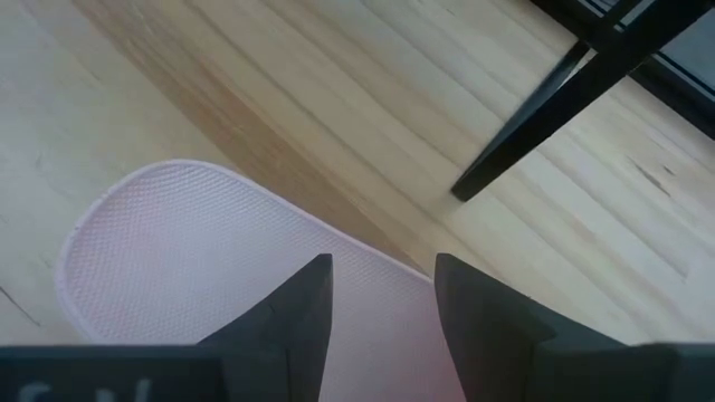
How far does the TCP still need to travel forward to reach the level of the black metal leg at (536, 112) in cm? Answer in a sentence. In the gripper's forward direction, the gap from the tips to the black metal leg at (536, 112) measures 4.9 centimeters.
Is the robot's tool lined up with the black metal leg at (536, 112), allowing 4 centimeters of error? No
